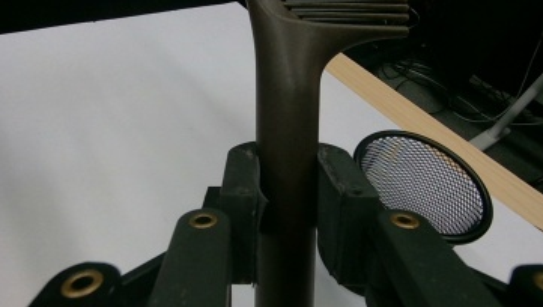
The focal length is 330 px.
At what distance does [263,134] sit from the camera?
8.3cm

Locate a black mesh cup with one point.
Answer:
(423, 179)

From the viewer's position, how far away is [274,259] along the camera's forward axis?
0.289 ft

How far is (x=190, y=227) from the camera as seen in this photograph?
6.4 cm

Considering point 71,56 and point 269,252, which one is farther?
point 71,56

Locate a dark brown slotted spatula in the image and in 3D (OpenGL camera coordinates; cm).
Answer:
(286,112), at (0.4, 1.0, -8.0)

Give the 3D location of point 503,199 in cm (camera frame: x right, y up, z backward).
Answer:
(27.2, -5.4, -39.3)

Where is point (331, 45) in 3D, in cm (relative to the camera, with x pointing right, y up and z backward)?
(1.5, 2.6, -8.1)

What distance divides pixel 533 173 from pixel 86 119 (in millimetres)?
1783

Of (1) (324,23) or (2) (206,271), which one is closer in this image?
(2) (206,271)

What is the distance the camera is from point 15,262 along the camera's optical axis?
0.22m

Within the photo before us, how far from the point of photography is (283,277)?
0.289 ft

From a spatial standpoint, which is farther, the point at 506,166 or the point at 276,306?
the point at 506,166

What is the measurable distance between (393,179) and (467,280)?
21.5 cm

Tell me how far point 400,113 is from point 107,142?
1.258ft

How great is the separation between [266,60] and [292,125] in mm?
17

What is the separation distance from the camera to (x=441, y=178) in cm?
24.2

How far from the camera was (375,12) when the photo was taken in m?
0.08

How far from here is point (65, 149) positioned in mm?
293
